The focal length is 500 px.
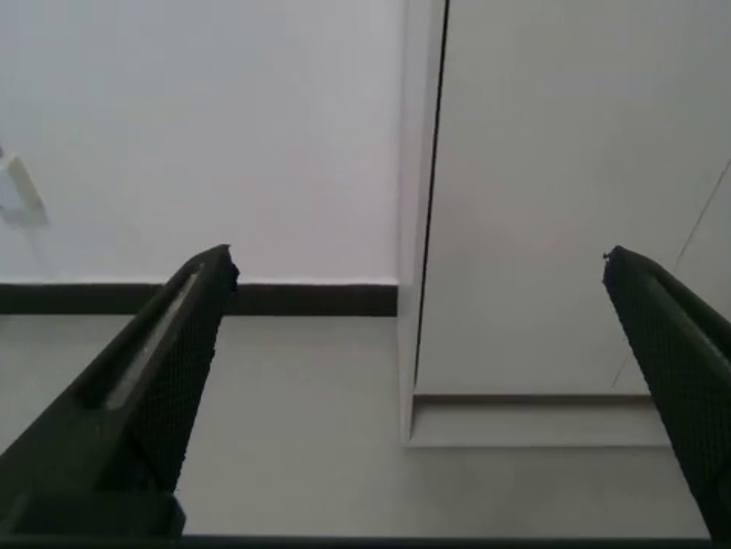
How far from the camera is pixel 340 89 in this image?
679 mm

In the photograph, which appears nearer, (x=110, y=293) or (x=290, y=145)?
(x=290, y=145)

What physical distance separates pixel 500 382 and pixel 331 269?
1.182ft

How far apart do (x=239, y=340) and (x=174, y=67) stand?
44.3 centimetres

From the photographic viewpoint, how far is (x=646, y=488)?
68.8 cm

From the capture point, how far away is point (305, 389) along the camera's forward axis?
80.4 cm

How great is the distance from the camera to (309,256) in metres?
0.849

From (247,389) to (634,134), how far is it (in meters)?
0.650

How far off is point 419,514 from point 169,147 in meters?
0.627

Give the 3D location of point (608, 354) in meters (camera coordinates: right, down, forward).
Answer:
(0.302, 0.100, 0.607)

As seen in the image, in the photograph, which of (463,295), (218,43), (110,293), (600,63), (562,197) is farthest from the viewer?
(110,293)

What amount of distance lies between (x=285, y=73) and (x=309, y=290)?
36.3 cm

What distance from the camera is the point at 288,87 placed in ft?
2.230

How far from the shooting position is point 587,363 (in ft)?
2.021

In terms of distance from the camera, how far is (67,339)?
882 mm

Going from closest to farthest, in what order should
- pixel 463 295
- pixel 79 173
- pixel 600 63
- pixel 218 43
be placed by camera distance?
pixel 600 63 → pixel 463 295 → pixel 218 43 → pixel 79 173

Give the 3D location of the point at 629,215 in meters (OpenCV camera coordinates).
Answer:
(0.255, -0.057, 0.471)

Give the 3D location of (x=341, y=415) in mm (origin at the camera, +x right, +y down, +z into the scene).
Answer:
(-38, 219, 770)

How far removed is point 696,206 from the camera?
0.466m

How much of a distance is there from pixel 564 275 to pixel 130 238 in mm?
673

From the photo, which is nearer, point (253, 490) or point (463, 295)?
point (463, 295)

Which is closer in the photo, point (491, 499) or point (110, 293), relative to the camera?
point (491, 499)

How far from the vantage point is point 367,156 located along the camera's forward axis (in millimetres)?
736
